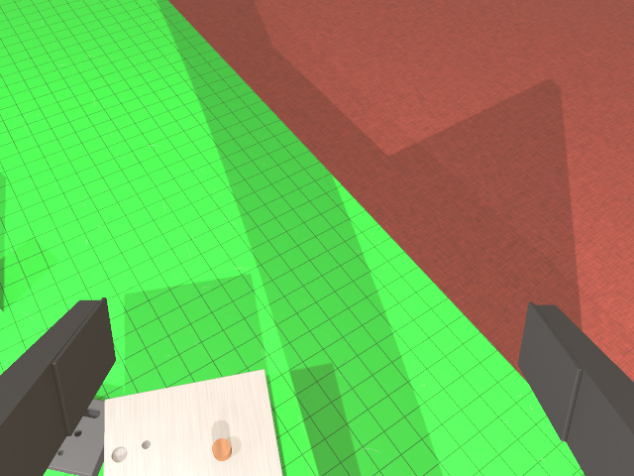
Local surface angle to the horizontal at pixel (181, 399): 0 deg
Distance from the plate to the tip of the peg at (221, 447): 1cm
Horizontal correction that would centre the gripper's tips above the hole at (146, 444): 12cm
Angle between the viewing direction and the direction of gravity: 38 deg
